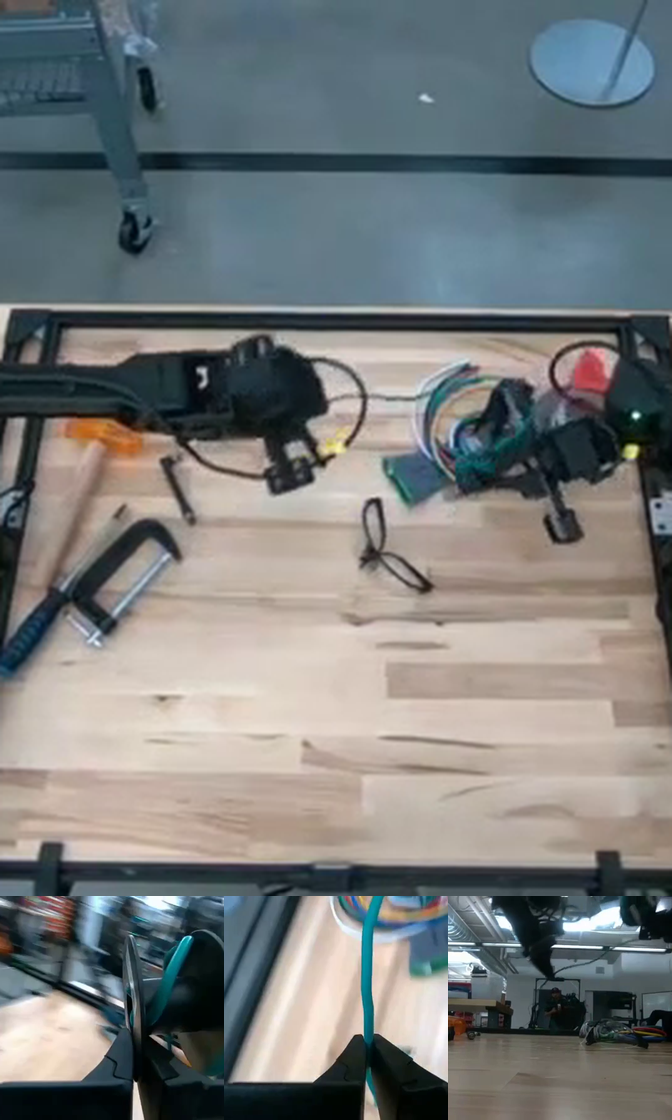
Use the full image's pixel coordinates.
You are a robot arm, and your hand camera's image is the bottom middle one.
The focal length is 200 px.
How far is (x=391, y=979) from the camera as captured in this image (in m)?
0.265

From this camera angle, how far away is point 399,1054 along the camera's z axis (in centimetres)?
7.7

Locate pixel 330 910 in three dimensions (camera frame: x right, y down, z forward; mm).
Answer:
(-8, -158, 328)

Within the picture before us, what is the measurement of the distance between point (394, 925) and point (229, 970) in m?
1.608

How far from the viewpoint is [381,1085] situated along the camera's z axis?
0.076 metres

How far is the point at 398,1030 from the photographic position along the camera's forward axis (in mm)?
245

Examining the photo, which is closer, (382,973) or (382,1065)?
(382,1065)

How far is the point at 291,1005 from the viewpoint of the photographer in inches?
12.15

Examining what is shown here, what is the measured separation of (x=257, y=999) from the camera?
1.070 ft

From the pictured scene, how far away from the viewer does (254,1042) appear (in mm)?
315

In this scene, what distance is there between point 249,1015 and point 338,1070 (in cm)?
29.0

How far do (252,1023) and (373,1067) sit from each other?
28.0 centimetres

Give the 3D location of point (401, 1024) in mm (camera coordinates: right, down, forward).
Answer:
(81, 20, 246)

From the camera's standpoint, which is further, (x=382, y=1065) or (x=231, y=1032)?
(x=231, y=1032)

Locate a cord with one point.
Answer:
(365, 970)

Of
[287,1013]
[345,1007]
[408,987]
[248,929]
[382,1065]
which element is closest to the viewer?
[382,1065]

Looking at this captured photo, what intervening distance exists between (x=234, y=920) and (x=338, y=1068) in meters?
2.012

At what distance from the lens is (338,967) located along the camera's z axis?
29.7cm
